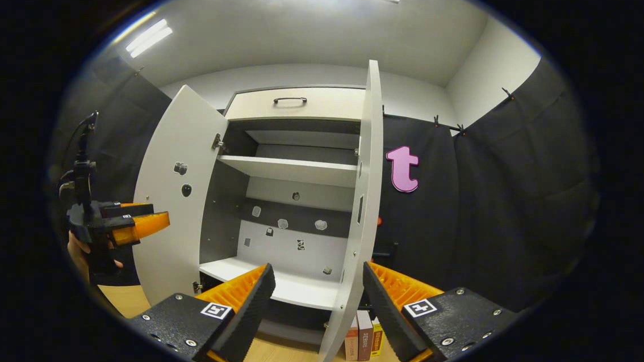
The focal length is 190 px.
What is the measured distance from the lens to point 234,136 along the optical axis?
0.622m

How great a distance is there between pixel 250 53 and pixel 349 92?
6.490 ft

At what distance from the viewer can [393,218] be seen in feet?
2.830

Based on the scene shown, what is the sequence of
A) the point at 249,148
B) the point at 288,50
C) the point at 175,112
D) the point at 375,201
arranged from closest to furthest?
the point at 375,201, the point at 175,112, the point at 249,148, the point at 288,50

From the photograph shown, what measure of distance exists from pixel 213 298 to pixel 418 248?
0.972 m

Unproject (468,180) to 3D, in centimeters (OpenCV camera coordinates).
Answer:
(84.6, -0.4, 80.1)

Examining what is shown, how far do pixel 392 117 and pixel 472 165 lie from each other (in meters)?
0.610

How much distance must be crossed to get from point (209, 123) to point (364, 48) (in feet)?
6.405

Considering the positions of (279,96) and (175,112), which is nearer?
(175,112)

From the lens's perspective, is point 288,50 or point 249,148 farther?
point 288,50

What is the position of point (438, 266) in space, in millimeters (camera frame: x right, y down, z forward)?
(638, 523, 734)

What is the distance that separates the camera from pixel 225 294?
0.081m

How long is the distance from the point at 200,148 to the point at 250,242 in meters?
0.510

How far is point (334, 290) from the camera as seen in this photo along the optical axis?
537 millimetres

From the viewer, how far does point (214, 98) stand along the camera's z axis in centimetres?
163.3

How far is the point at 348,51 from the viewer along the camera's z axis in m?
1.554

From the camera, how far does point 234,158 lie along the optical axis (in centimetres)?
53.6

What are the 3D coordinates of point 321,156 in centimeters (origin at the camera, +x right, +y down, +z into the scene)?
(-0.3, -11.8, 76.0)

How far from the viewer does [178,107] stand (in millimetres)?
342

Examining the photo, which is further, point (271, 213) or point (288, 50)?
point (288, 50)

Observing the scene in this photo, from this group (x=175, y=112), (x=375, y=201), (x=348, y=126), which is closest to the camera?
(x=375, y=201)

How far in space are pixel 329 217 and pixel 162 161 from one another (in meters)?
0.631

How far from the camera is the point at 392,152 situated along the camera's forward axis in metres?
0.956
